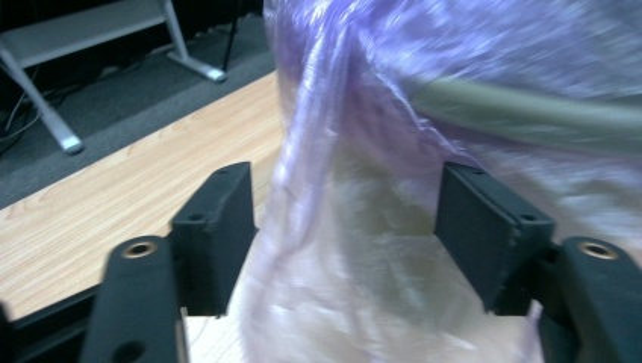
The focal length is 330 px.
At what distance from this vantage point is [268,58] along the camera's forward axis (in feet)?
6.418

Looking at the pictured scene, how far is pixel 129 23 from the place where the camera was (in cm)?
162.7

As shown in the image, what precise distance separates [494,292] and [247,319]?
0.671ft

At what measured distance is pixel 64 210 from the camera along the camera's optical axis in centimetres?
31.8

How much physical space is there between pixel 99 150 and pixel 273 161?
1.351 metres

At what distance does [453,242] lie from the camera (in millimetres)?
95

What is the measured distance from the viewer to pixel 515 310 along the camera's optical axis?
76mm

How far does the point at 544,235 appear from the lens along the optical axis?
0.224 feet

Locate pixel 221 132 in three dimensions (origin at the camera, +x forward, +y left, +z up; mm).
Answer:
(404, 120, 60)

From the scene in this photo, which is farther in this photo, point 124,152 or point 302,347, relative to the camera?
point 124,152

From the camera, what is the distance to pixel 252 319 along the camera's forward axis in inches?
9.45

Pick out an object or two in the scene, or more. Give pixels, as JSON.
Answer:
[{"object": "bag", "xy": [356, 250]}]

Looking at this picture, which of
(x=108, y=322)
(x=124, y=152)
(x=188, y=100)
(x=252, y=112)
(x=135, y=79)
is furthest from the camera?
(x=135, y=79)

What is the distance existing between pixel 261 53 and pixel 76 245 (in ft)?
6.266

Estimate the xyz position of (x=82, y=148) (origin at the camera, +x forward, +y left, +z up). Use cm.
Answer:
(138.7, 101.0, 13.7)

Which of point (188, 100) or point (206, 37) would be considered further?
point (206, 37)

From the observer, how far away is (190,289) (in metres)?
0.076

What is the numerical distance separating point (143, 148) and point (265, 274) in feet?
0.770
